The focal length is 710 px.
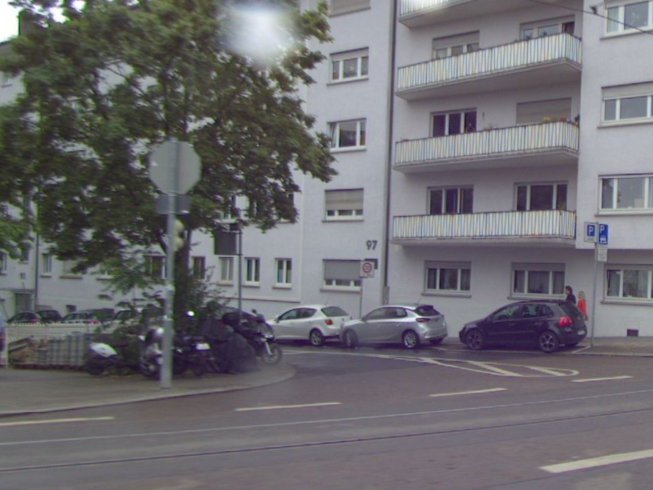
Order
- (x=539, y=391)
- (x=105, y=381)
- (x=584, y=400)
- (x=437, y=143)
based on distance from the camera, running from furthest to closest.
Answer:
(x=437, y=143) → (x=105, y=381) → (x=539, y=391) → (x=584, y=400)

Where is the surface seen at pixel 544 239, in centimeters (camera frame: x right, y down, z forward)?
(768, -24, 2416)

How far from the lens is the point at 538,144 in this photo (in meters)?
22.7

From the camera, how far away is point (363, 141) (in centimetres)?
2960

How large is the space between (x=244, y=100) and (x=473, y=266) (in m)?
11.9

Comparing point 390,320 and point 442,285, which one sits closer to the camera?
point 390,320

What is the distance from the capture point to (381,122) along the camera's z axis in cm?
2911

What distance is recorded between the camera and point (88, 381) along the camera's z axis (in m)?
11.9

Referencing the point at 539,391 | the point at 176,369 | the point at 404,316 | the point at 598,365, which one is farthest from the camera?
the point at 404,316

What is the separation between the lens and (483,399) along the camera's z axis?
31.1ft

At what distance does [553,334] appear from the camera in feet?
65.4

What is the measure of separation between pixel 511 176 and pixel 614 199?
14.3 ft

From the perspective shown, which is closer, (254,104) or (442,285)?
(254,104)

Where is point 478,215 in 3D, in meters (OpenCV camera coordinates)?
(5.38, -1.03, 24.66)

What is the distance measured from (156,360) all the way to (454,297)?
546 inches

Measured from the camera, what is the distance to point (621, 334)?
21.0m

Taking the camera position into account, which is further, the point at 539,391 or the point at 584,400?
the point at 539,391

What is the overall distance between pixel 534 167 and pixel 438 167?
13.7ft

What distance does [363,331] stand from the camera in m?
24.6

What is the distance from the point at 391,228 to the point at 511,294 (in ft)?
18.3

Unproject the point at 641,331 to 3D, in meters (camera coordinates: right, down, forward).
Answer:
(10.14, 2.66, 21.42)

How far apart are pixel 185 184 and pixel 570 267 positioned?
13.5 metres

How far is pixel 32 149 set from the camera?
1811 centimetres
